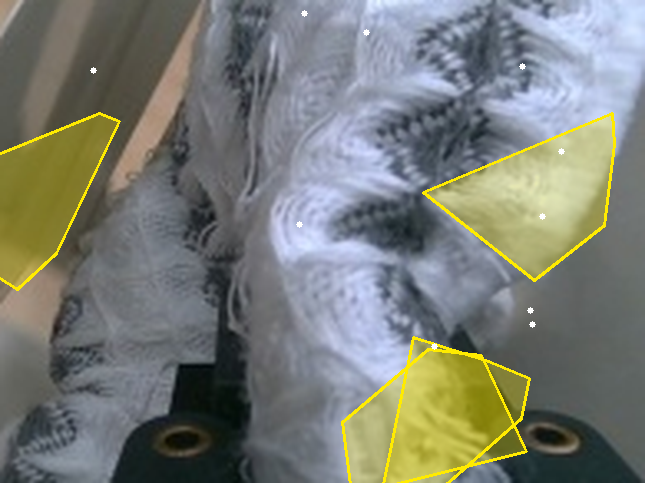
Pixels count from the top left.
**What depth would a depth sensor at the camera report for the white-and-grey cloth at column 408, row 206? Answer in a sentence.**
The distance between the lens and the white-and-grey cloth at column 408, row 206 is 8.1cm.

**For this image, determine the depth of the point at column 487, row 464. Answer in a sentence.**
The point at column 487, row 464 has a depth from the camera of 7.0cm.

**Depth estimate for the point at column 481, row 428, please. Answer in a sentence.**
Along the camera's viewing axis, the point at column 481, row 428 is 7.7cm out.

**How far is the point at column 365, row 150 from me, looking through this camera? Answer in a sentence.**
From the viewpoint of this photo, the point at column 365, row 150 is 8.2cm away.

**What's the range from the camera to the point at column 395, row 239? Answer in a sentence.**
By my estimate, the point at column 395, row 239 is 8.0cm from the camera.

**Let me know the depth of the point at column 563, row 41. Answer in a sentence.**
The camera is separated from the point at column 563, row 41 by 8.6cm.

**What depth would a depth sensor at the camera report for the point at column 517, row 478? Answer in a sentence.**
From the lens, the point at column 517, row 478 is about 6.8cm away.

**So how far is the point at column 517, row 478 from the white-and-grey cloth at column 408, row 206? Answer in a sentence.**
Between the point at column 517, row 478 and the white-and-grey cloth at column 408, row 206, the distance is 3.0cm.

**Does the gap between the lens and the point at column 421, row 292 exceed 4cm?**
Yes

